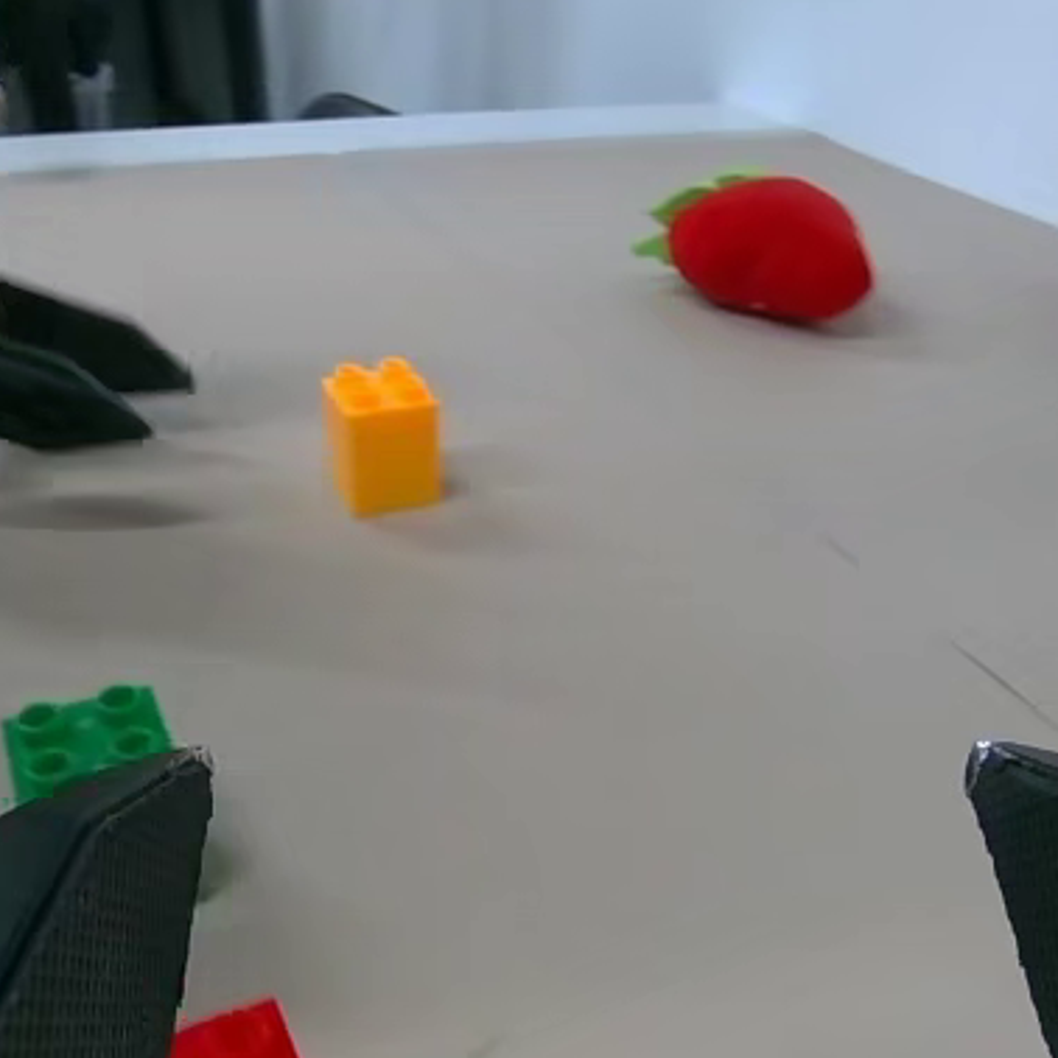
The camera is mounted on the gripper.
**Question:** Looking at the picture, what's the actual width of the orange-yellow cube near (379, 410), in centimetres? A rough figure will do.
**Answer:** 4 centimetres

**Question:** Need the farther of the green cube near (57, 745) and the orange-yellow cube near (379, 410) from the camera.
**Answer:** the orange-yellow cube

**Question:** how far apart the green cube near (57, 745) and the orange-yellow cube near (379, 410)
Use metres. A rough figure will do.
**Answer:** 0.17 metres

